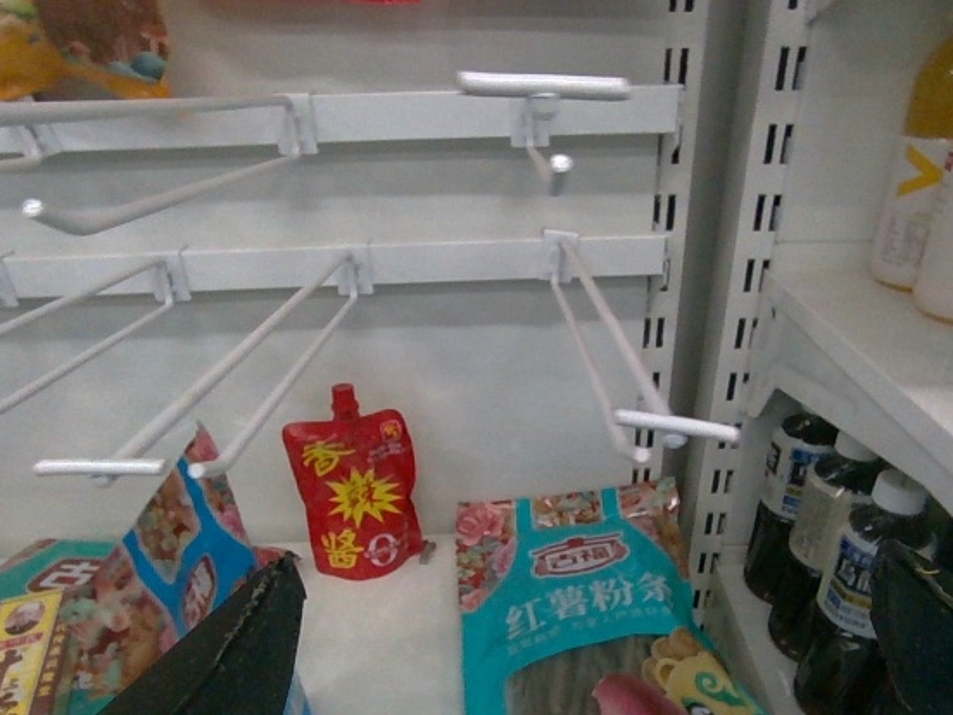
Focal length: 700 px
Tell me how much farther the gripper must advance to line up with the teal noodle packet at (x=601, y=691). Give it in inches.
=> About 8.4 in
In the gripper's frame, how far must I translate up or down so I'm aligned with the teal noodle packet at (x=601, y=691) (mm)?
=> 289 mm down
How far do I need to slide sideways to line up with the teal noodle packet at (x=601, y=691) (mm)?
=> 44 mm to the right
